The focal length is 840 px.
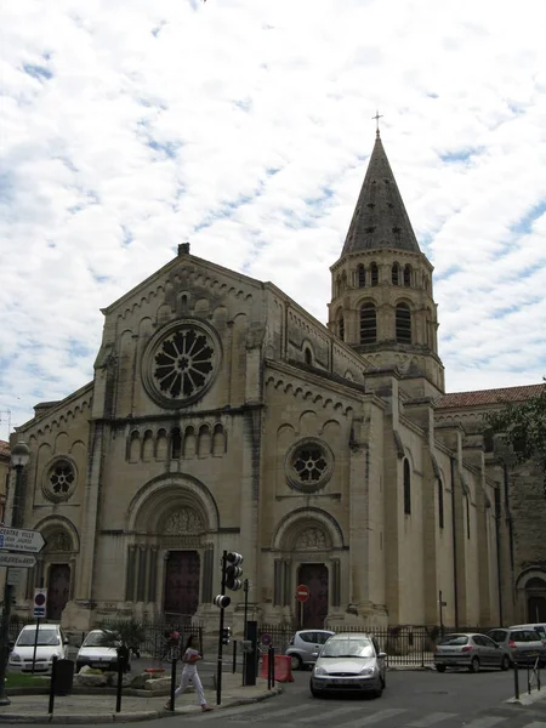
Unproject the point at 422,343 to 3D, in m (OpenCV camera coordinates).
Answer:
(10.45, -1.40, 58.47)

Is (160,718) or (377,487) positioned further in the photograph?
(377,487)

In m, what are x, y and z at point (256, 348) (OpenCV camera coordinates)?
(-0.73, -0.67, 37.22)

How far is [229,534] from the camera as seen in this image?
117ft

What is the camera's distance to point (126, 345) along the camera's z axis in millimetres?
41250

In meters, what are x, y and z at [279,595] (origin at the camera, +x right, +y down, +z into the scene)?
(0.27, 9.48, 34.38)

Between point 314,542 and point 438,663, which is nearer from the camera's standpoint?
point 438,663

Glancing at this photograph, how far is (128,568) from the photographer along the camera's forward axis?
3734cm

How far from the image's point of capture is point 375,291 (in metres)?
58.3

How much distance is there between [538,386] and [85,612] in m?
33.7

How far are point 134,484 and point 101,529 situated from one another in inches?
99.7

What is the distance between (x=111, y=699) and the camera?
18.3 m

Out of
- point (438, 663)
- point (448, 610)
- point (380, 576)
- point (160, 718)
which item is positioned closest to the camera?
point (160, 718)

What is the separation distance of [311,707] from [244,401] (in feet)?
66.5

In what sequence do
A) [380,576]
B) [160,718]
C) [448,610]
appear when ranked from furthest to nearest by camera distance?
[448,610]
[380,576]
[160,718]

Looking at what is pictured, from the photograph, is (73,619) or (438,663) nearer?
(438,663)

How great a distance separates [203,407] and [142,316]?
639 centimetres

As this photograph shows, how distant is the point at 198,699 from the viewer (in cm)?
1784

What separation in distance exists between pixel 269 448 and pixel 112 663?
1470 centimetres

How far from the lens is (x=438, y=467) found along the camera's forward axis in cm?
3981

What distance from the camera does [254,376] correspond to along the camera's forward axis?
121 feet

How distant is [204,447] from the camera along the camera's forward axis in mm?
37531

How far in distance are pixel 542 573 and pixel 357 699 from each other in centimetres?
3434
